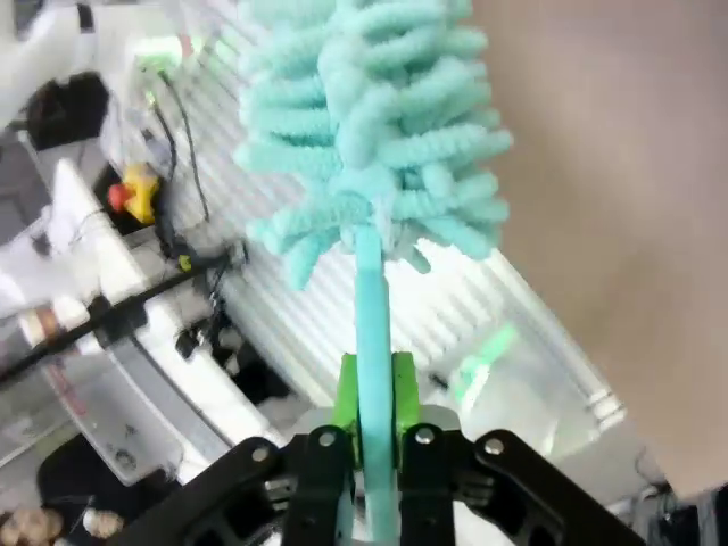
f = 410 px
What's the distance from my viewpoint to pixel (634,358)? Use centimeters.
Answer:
It's 30.4 cm away.
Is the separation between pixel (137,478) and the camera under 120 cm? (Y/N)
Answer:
Y
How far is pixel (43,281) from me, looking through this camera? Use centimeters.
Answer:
57.6 cm.
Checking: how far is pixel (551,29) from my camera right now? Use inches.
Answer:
It's 9.5 in away.
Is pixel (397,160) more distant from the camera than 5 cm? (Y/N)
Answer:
Y
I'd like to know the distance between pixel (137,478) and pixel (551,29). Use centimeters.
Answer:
96.4 cm or so.
